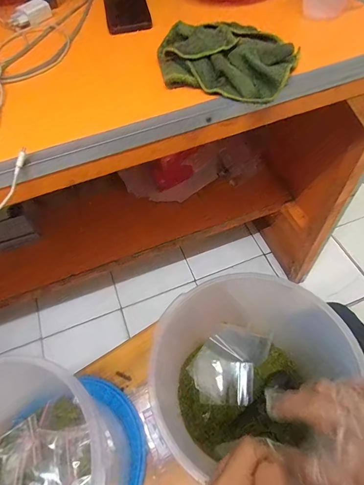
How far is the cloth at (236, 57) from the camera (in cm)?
44.5
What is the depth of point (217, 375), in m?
0.547
